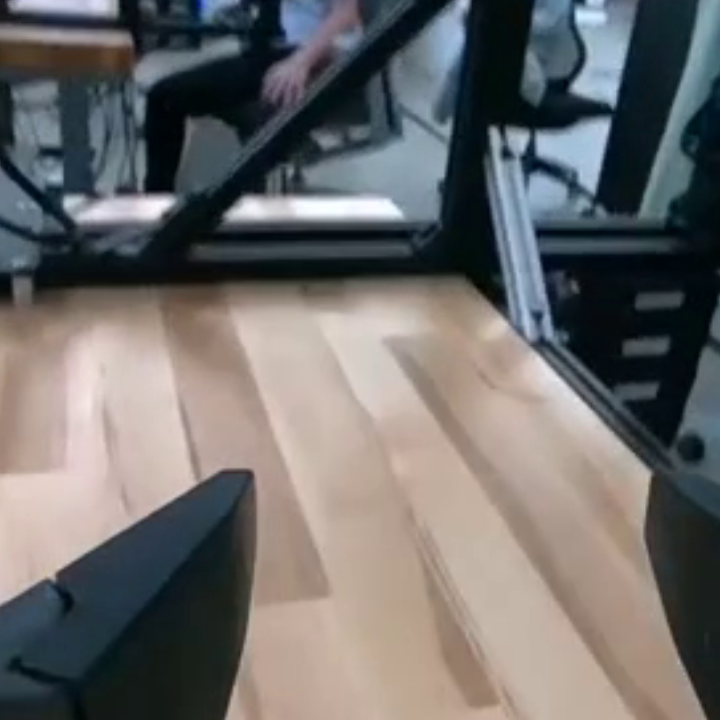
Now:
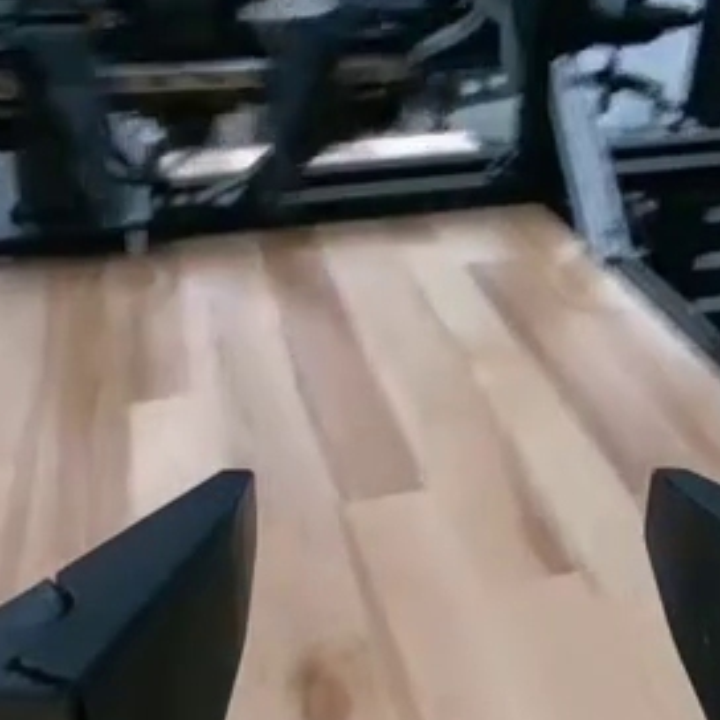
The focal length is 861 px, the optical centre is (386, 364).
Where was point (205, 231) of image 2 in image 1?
[100, 282]
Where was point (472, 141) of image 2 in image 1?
[397, 207]
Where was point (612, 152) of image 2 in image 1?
[536, 229]
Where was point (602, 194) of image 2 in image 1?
[528, 270]
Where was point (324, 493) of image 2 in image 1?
hidden
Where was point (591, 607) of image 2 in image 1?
out of view
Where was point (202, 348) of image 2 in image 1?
[84, 414]
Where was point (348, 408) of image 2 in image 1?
hidden
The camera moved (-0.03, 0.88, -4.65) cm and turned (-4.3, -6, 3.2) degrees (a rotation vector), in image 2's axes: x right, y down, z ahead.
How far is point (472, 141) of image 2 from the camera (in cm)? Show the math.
In image 1: (397, 207)
Lens distortion: small
With the camera's turn undone = (397, 207) rotated by (4.3, 6, -3.2) degrees = (478, 135)
Disparity in x = 478 - 472 = 6 px, too small to triangulate
Depth by eye ~ 74.2 cm
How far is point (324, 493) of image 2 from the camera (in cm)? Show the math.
In image 1: hidden, so can't triangulate
Depth by eye ~ 39.3 cm
